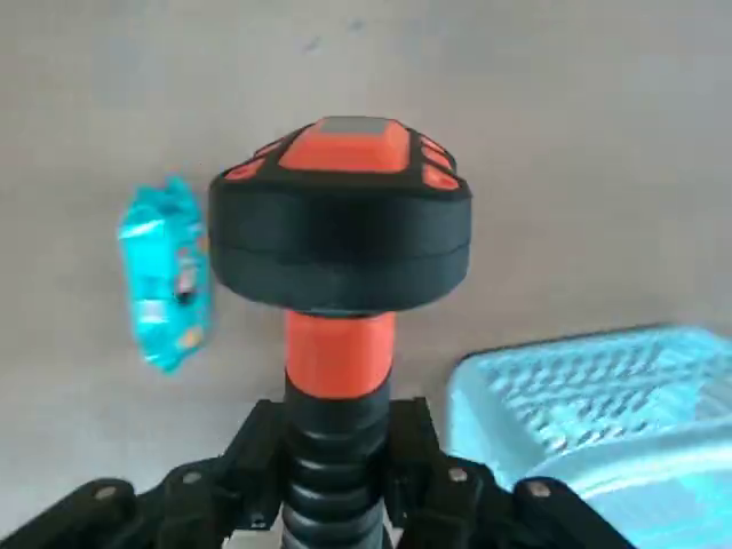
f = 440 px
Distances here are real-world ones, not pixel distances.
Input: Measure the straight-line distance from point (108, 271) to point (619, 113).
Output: 0.412 metres.
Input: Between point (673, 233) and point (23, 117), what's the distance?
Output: 0.516 metres.
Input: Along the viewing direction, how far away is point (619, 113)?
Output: 0.352 metres.
